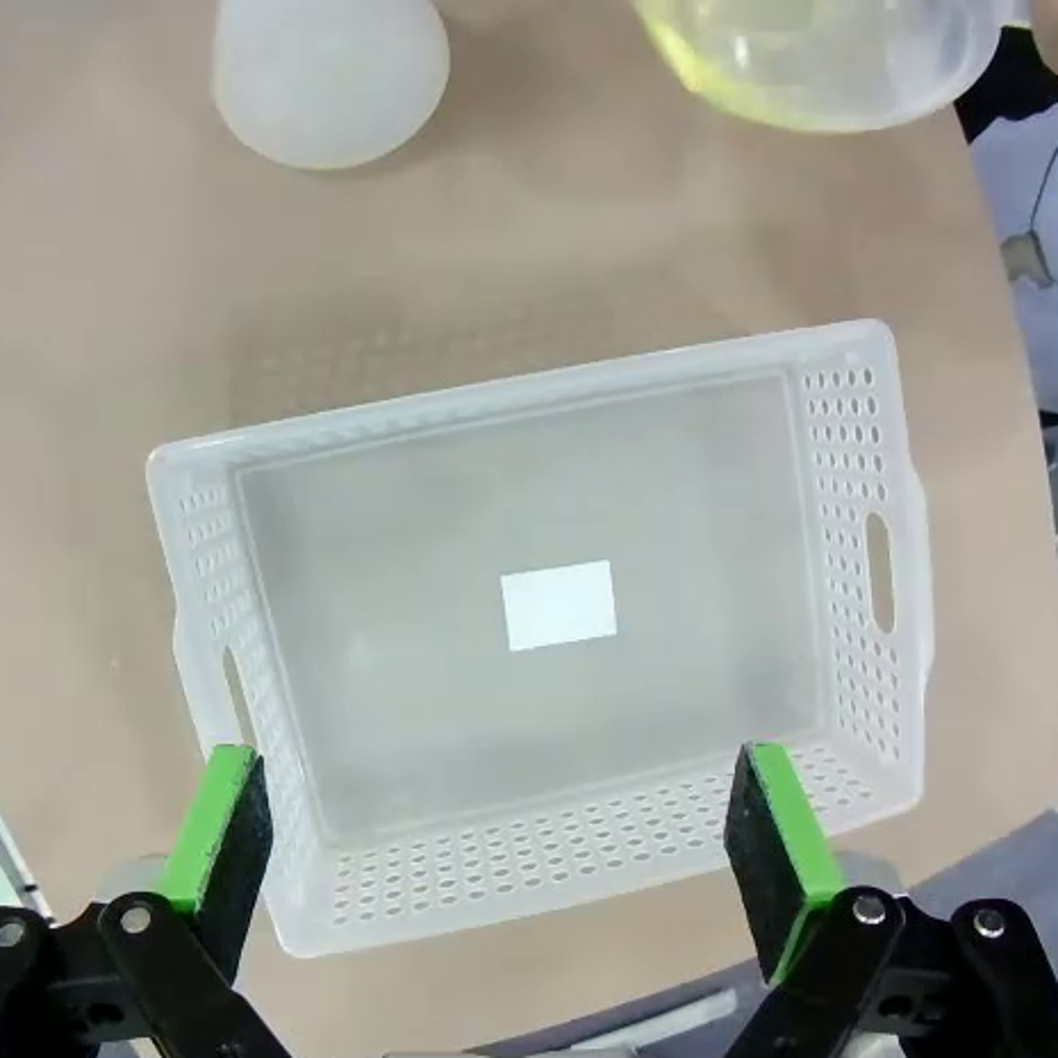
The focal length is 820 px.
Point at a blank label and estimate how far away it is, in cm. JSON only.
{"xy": [549, 604], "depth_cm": 37.5}
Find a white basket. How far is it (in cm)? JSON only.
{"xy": [465, 783], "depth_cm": 38.6}
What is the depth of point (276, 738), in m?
0.364
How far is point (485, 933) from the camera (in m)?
0.401
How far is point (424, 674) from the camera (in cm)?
37.6
